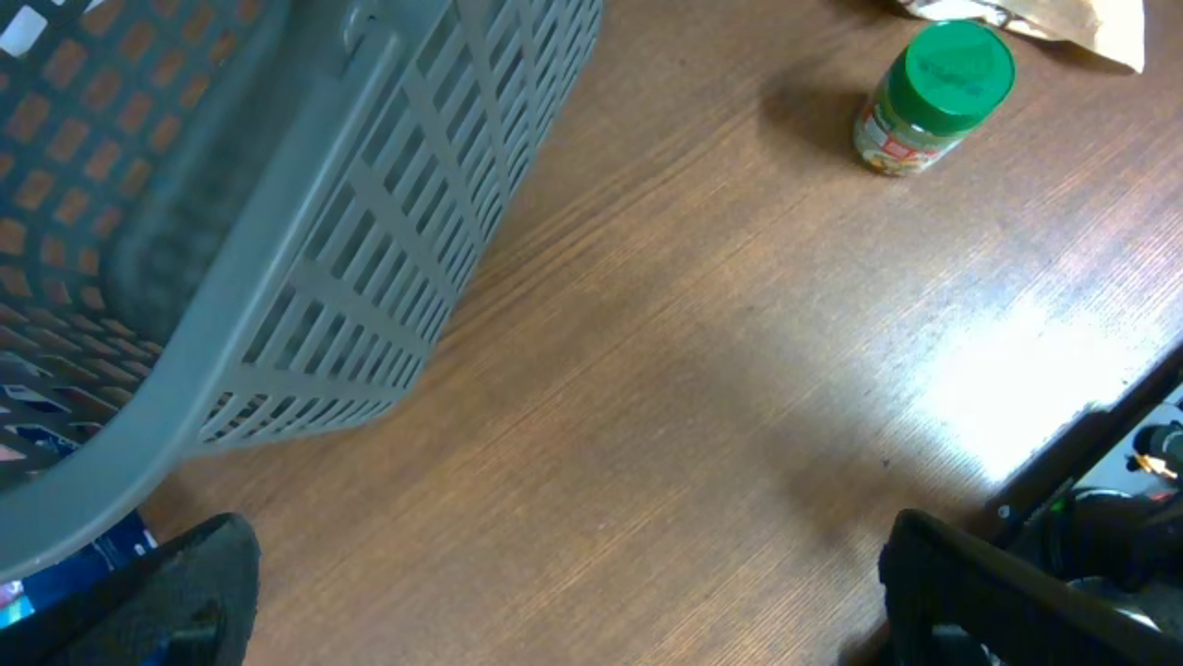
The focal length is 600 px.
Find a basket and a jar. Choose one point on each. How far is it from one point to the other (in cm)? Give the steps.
Basket: at (252, 204), depth: about 14.3 cm
Jar: at (947, 84), depth: about 35.7 cm
Gap in the image plane: about 31.8 cm
Depth gap = 35.7 - 14.3 = 21.4 cm
Total distance = sqrt(gap in the image plane^2 + depth gap^2) = sqrt(31.8^2 + 21.4^2) = 38.3 cm
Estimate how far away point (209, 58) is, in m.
0.409
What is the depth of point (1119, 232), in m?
0.423
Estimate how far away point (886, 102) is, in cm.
38.3
